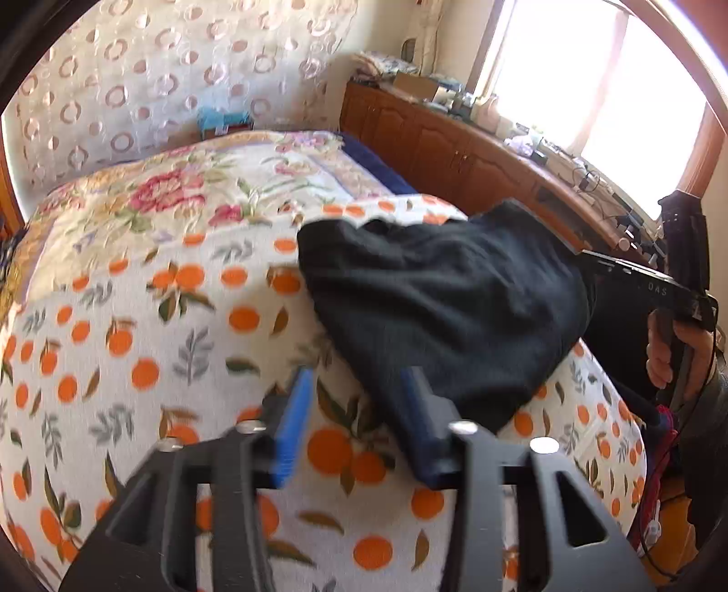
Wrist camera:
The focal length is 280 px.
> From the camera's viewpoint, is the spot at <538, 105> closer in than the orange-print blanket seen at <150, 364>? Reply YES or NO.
NO
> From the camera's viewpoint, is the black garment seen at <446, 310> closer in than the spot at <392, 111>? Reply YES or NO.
YES
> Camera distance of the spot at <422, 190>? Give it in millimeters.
1413 mm
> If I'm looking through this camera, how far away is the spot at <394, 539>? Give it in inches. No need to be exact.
4 in
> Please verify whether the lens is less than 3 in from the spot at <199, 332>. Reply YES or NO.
NO
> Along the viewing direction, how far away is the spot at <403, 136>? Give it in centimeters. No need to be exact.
136 cm
